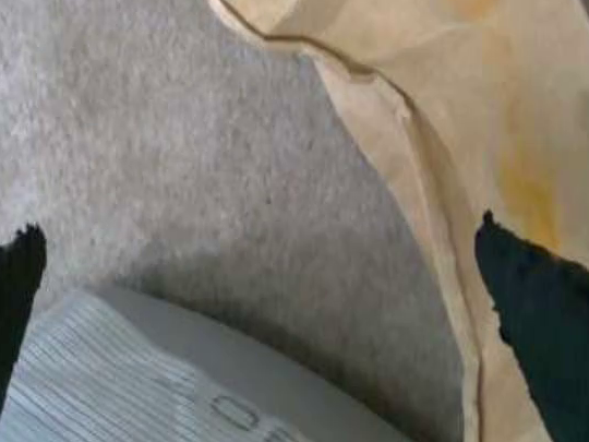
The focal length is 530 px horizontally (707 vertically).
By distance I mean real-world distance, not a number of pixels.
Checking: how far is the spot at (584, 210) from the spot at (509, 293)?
About 3.9 cm, straight-line.

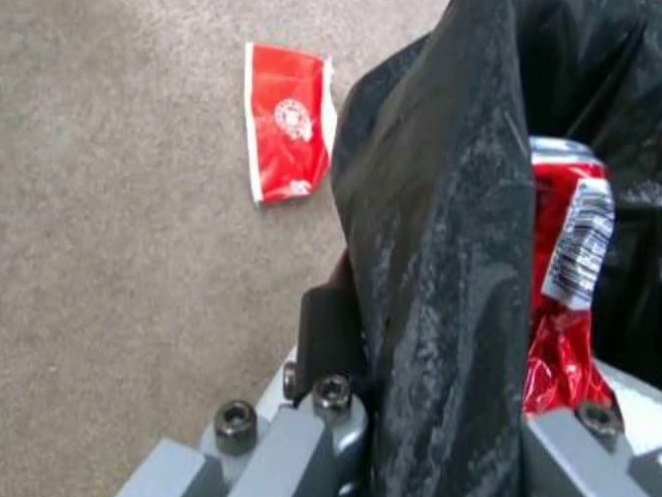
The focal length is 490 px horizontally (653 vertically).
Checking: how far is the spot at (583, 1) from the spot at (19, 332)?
About 37.8 cm, straight-line.

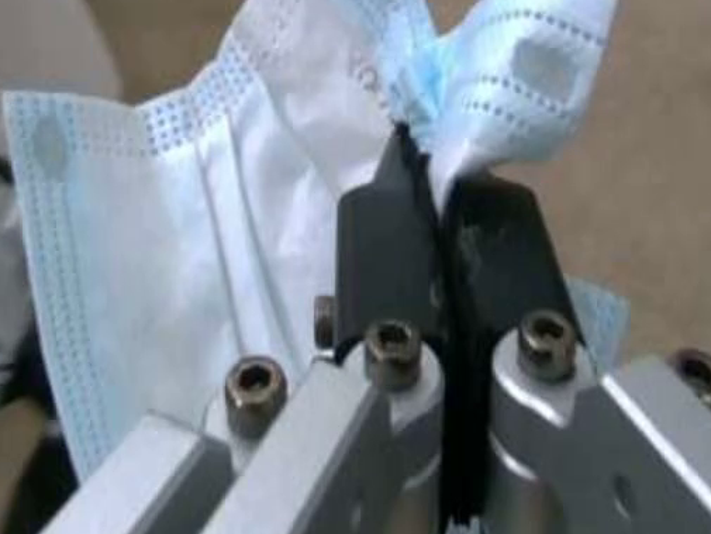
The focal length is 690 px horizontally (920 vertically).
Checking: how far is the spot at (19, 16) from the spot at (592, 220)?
About 66.1 cm, straight-line.

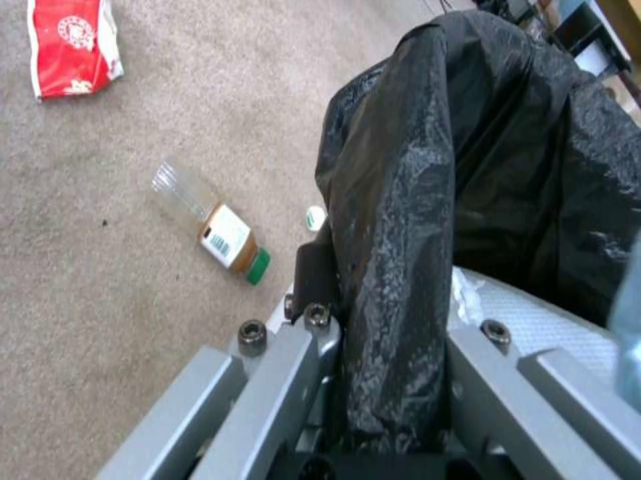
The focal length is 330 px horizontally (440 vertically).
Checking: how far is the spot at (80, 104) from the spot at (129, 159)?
About 7.8 cm, straight-line.

